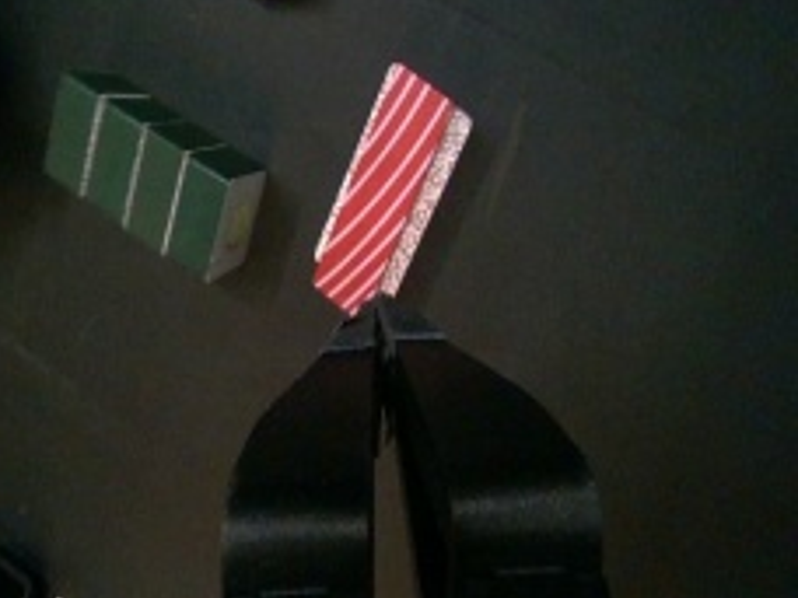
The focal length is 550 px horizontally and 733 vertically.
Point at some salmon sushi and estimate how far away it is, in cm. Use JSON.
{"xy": [390, 183], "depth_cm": 21.1}
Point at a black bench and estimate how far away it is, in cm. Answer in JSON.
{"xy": [621, 29], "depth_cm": 20.9}
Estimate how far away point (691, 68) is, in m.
0.205
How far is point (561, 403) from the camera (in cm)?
23.2
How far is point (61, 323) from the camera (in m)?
0.300
